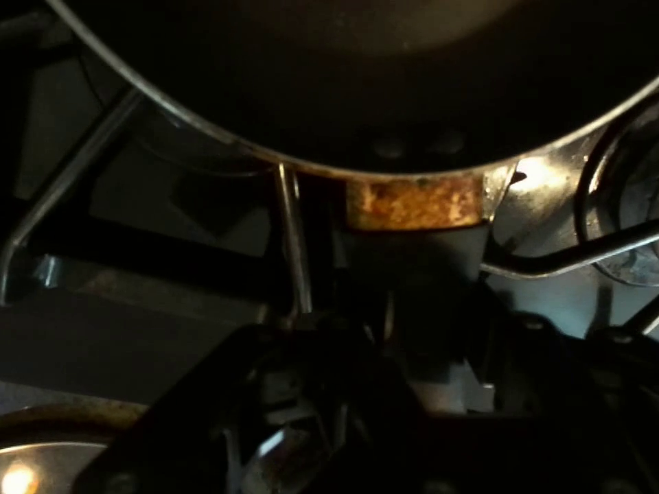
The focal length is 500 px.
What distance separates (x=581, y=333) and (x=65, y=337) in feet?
0.874

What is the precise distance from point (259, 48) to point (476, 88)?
0.068m

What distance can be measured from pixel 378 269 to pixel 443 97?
58 millimetres

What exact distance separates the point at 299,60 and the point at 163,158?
0.083m

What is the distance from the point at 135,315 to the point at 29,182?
0.239 ft

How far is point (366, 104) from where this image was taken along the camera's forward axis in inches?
6.20

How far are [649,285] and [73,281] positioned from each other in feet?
0.926

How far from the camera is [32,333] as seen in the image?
0.737 ft

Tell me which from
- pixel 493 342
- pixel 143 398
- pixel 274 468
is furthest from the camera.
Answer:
pixel 274 468

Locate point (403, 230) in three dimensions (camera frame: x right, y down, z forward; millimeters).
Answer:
(21, -5, 143)

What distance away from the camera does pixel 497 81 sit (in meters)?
0.156

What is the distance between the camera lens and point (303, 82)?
6.13 inches

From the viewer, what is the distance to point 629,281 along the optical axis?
27.1 centimetres

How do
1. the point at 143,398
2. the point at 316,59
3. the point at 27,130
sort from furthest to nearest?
the point at 143,398 > the point at 27,130 > the point at 316,59

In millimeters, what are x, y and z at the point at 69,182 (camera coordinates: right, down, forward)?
(-79, -20, 151)

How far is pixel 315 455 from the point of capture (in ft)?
0.906

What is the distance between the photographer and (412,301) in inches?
5.84

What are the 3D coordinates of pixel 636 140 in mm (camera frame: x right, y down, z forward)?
(146, -51, 246)

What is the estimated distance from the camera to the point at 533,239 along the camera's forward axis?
258 millimetres

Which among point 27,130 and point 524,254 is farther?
point 524,254

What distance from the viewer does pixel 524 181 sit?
24.7 cm

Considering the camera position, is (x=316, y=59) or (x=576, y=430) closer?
(x=576, y=430)

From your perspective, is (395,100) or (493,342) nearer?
(493,342)
